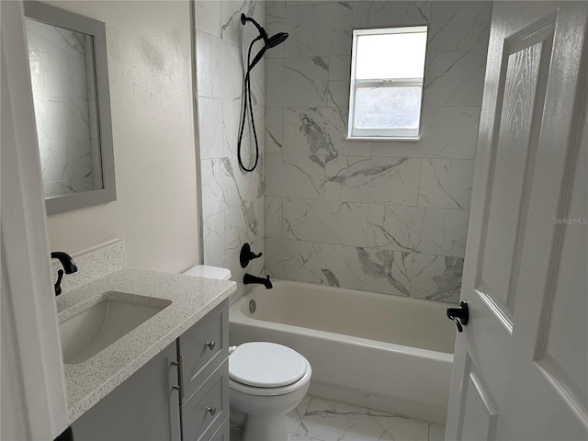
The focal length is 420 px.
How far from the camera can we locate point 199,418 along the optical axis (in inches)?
57.2

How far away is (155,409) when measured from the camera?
1.20 m

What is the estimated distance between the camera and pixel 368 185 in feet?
9.41

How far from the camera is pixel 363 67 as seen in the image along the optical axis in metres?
2.83

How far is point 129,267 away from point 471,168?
209cm

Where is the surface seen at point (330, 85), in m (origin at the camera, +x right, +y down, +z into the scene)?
(0.24, -0.90, 2.80)

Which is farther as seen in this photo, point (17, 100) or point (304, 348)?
point (304, 348)

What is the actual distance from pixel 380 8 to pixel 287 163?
45.6 inches

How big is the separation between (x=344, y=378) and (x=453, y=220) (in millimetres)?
1231

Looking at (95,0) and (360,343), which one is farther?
(360,343)

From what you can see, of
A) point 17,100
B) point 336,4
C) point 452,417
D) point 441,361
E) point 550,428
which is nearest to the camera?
point 17,100

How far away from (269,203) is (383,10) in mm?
1489

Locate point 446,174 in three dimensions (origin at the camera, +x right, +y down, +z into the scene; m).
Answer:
(0.98, -0.30, 2.70)

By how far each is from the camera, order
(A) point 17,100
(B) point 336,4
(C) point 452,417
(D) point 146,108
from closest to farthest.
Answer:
1. (A) point 17,100
2. (C) point 452,417
3. (D) point 146,108
4. (B) point 336,4

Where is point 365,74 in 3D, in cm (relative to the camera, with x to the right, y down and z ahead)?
(48, -99, 284)

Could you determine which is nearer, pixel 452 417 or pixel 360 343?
pixel 452 417

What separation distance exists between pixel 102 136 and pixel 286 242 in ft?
5.92

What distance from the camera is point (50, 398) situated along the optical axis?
1.77 ft

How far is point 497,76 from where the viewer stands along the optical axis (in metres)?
1.10

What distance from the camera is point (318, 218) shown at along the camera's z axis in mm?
3035

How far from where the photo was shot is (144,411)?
3.80 ft

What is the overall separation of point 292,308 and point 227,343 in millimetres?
1609

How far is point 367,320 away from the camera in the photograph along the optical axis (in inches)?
119
